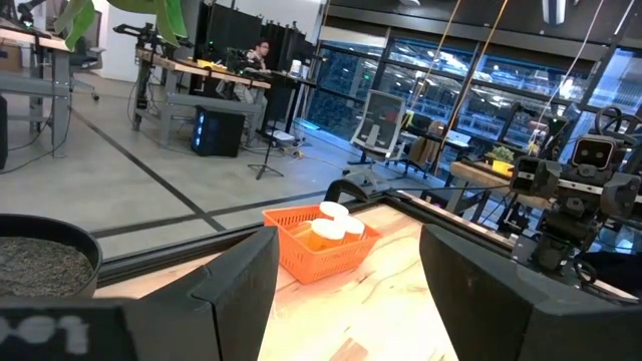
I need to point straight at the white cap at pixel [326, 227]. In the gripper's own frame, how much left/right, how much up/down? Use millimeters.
Left: 7 millimeters and down: 144 millimeters.
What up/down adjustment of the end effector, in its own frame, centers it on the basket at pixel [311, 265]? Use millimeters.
Down: 172 millimeters.
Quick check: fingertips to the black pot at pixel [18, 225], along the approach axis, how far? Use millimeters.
100 millimeters.
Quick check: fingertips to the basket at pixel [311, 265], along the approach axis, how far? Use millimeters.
240 millimeters.
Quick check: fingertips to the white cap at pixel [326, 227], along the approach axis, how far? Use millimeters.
287 millimeters.
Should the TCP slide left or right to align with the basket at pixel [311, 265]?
Left.
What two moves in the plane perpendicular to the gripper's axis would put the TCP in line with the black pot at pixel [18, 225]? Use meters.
Left: 0.219 meters and down: 0.046 meters.
